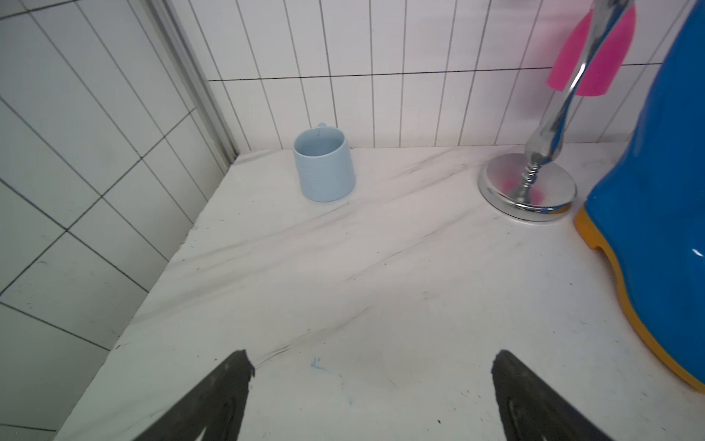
(1) Estimate the left/right move needed to align the gripper with the grey cup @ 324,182.
Solution: 2 inches left.
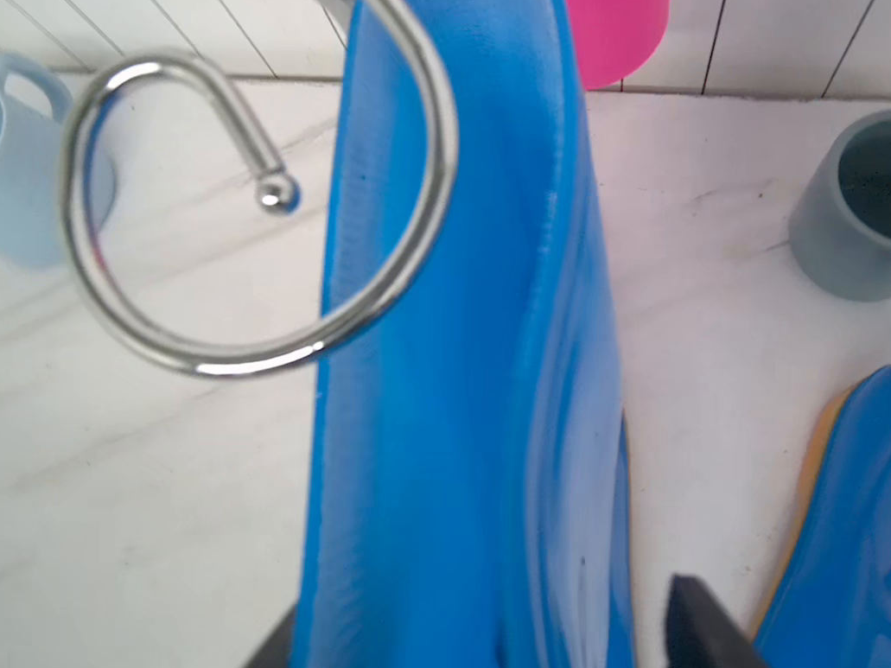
(2) Estimate the left/right move needed to align the gripper with the grey cup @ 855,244.
Solution: 7 inches right.
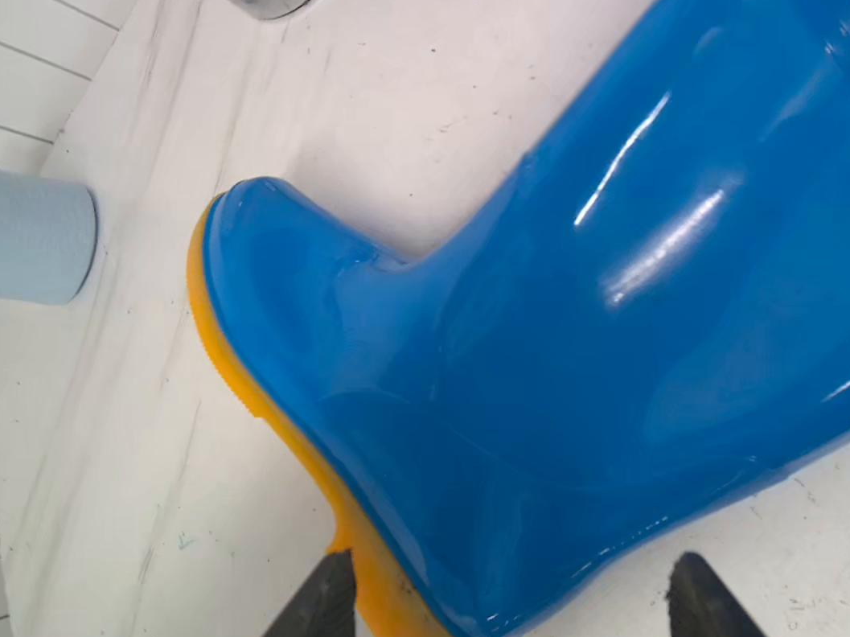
(3) Estimate the left/right move needed to align the gripper with the boot @ 786,226.
Solution: 4 inches right.
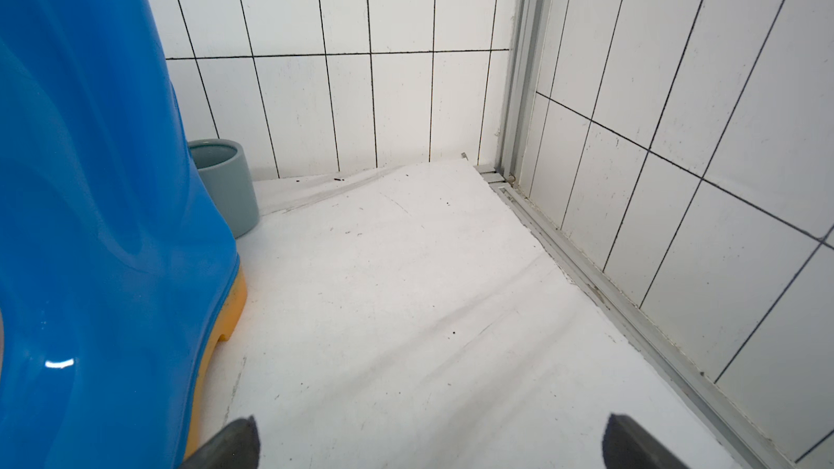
(4) Estimate the left/right move needed to align the gripper with the grey cup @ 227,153.
Solution: 8 inches left.
